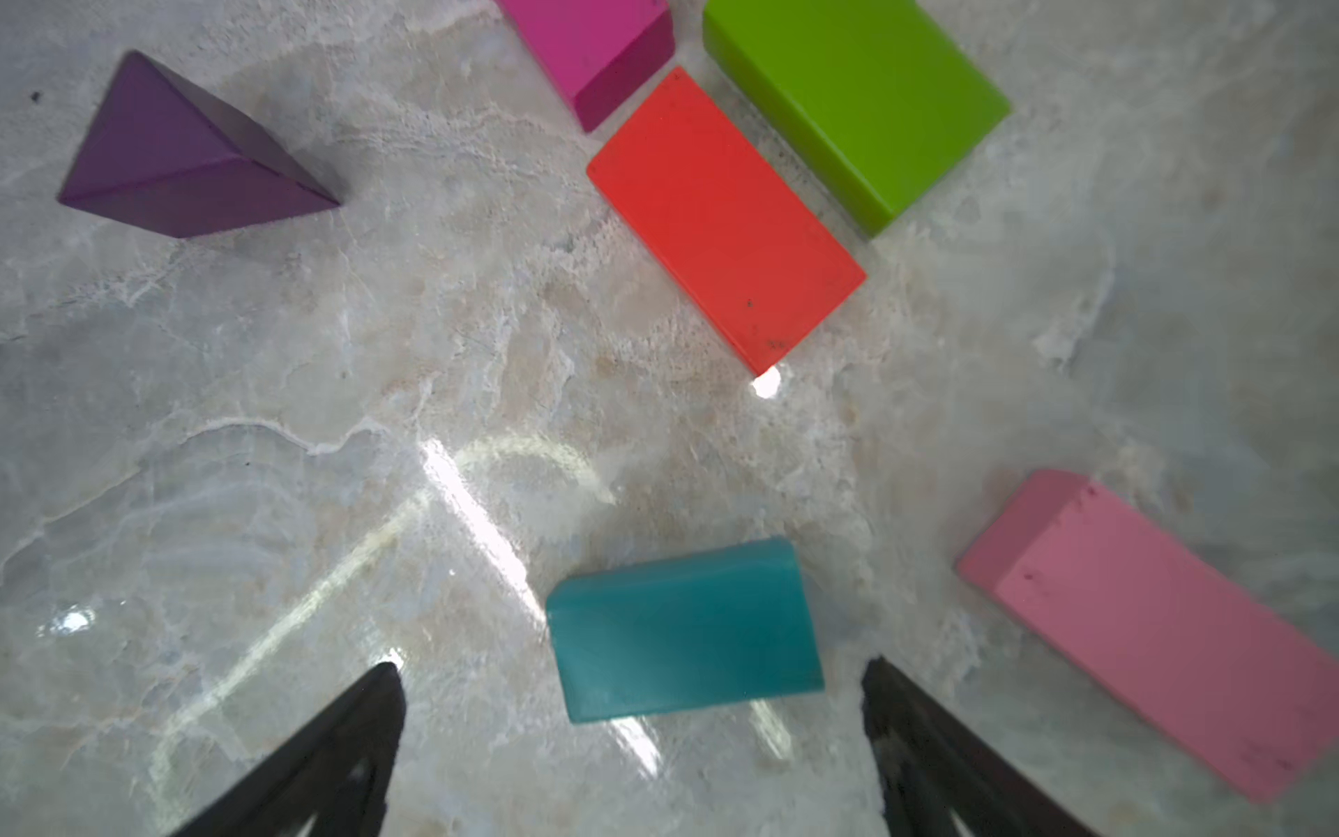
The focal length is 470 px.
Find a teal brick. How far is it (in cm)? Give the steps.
Position in the image: (684, 628)
Opposite edges: (556, 660), (809, 612)
Size in the image = √((809 − 556)² + (660 − 612)²) = 258 px
Physical size ≈ 6.1 cm
Distance from the camera = focal length × physical size / size in the image = 470 × 6.1 / 258 = 11.1 cm
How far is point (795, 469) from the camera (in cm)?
11.8
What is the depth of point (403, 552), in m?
0.137
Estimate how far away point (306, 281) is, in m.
0.139
